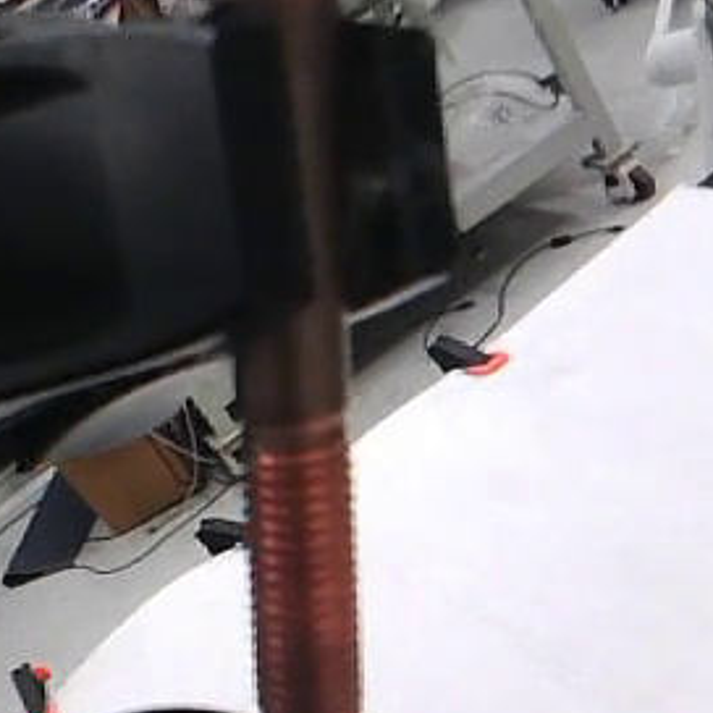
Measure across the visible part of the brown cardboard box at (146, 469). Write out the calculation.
Real span ≈ 22.0 cm
Edge pixels: (86, 500), (180, 453)
Span in pixels = √((180 − 86)² + (500 − 453)²) = 105 px
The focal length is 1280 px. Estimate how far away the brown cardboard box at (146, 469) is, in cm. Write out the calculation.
Distance = focal length × real span ÷ span in pixels = 1280 × 22.0 ÷ 105 = 268.2 cm
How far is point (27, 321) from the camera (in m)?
0.128
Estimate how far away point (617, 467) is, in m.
0.585
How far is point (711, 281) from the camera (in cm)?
67.5
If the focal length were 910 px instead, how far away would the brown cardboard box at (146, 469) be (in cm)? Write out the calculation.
Distance = focal length × real span ÷ span in pixels = 910 × 22.0 ÷ 105 = 190.7 cm
